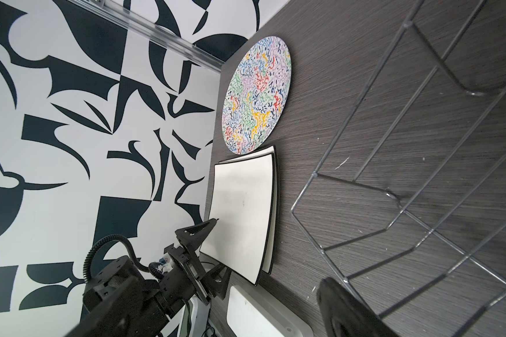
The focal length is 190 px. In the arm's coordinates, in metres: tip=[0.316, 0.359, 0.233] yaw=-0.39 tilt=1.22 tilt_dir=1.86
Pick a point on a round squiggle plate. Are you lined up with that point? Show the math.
Round squiggle plate: pixel (259, 83)
Spot straight below the gripper: (412, 267)
Gap right in the image ≈ -0.179 m
Gap up in the image ≈ 0.358 m
Image right, in the arm's axes = (cos(yaw), sin(yaw)) = (cos(-0.39), sin(-0.39)) = (0.925, -0.380)
Image up, in the arm's axes = (-sin(yaw), cos(yaw)) = (0.380, 0.925)
Move = gap right × image right + gap up × image up = -0.179 × (0.925, -0.380) + 0.358 × (0.380, 0.925) = (-0.030, 0.399) m
Target = tip + move = (0.316, 0.359) + (-0.030, 0.399) = (0.286, 0.758) m
Distance to move = √((-0.030)² + 0.399²) = 0.400 m
Lined up (within 0.02 m)? 0.400 ≥ 0.02, so no
